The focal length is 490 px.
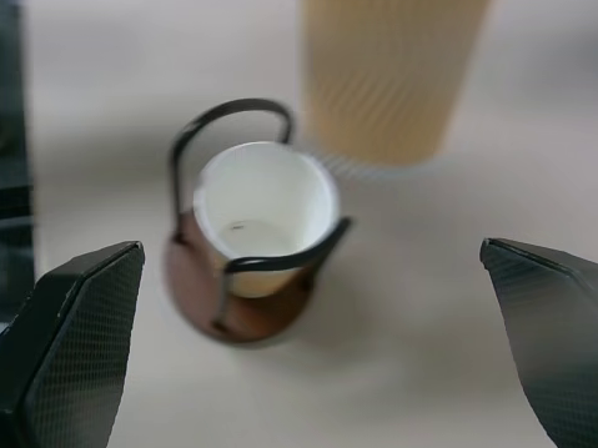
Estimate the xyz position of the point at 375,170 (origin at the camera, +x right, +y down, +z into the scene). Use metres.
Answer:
(0.030, -0.021, 0.197)

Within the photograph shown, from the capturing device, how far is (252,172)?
0.921 ft

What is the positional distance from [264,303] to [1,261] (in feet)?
1.151

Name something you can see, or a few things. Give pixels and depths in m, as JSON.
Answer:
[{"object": "raised cup", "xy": [398, 35], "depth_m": 0.153}]

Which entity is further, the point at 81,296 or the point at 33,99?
the point at 33,99

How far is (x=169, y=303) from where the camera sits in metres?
0.313

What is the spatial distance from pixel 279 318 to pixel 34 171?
0.203m

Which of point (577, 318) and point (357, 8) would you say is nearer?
point (577, 318)

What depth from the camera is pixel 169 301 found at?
0.314 metres

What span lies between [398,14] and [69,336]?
0.129 m

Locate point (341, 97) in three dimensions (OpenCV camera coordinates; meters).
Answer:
(0.015, -0.046, 0.180)

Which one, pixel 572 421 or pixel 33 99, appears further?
pixel 33 99

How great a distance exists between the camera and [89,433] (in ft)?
0.231

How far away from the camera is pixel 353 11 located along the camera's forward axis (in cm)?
15.2

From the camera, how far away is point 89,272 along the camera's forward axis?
0.076 meters

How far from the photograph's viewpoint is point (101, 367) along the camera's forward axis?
0.250 ft

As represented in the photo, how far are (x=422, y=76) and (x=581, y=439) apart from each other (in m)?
0.122

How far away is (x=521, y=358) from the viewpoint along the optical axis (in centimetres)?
9.2
